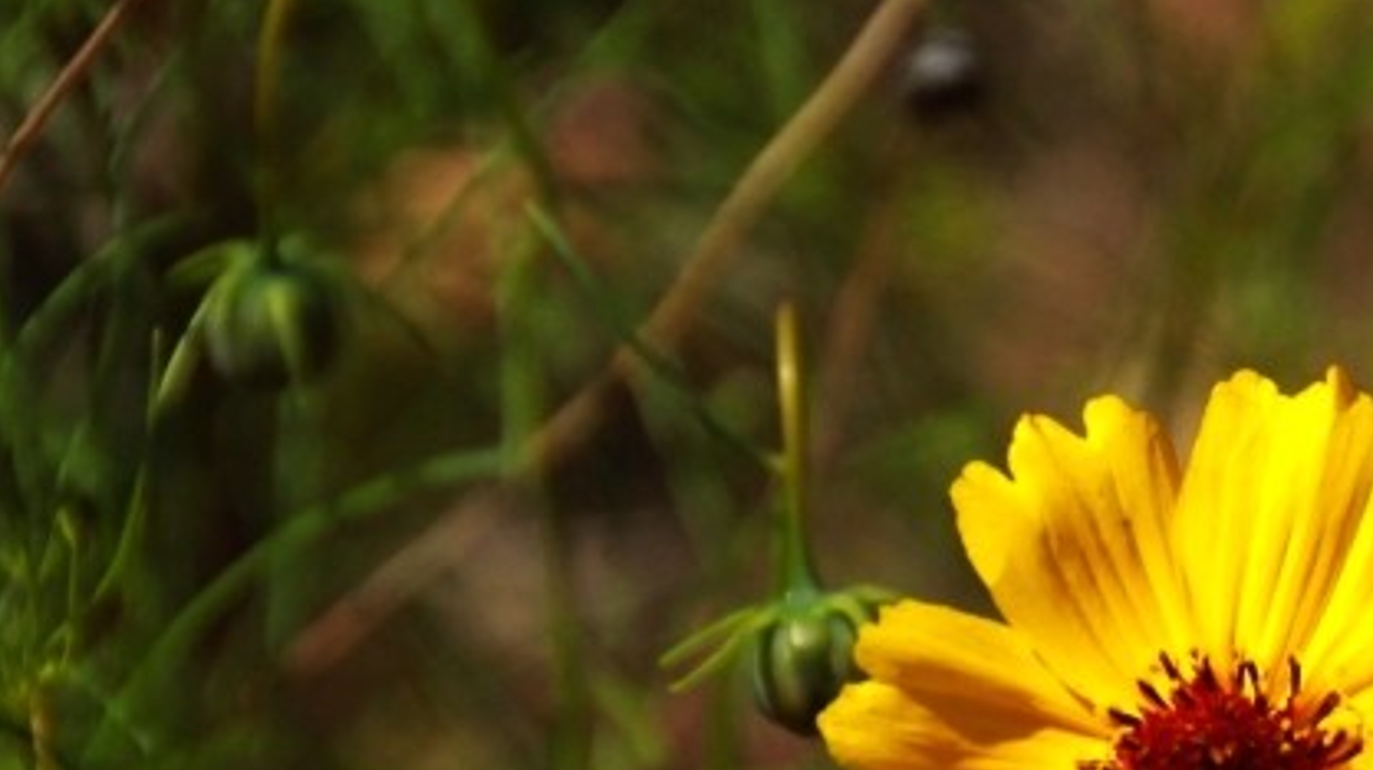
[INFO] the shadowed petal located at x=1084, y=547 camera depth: 26.8 centimetres
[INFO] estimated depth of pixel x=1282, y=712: 27.4 centimetres
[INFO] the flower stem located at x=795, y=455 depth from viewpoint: 26.6 centimetres
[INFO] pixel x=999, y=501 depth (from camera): 26.4 centimetres
